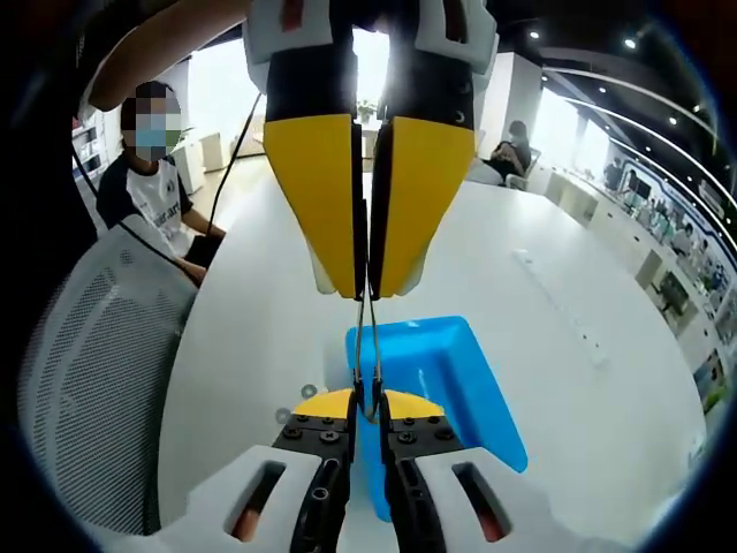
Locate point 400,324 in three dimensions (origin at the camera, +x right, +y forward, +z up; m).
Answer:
(0.027, 0.223, -0.039)

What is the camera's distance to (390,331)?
8.69 inches

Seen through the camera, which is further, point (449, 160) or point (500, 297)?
point (500, 297)

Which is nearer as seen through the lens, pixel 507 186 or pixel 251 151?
pixel 507 186

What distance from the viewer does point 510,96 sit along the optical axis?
2409 millimetres

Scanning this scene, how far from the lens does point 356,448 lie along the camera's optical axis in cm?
17.6

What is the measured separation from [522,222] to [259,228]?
0.661 meters

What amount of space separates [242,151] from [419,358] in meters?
4.660

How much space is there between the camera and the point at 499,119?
8.888 ft

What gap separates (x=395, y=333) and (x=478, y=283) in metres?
0.204

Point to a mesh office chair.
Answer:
[105,381]

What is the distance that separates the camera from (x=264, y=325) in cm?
26.9

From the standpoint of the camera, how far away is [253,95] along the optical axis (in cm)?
278.3

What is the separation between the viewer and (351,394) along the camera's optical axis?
0.100 metres

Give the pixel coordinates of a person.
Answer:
(151, 173)

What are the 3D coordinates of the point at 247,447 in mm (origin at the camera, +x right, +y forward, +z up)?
(-112, 161, -149)

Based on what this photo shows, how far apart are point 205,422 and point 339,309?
0.208 metres

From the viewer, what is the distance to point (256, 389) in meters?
0.207
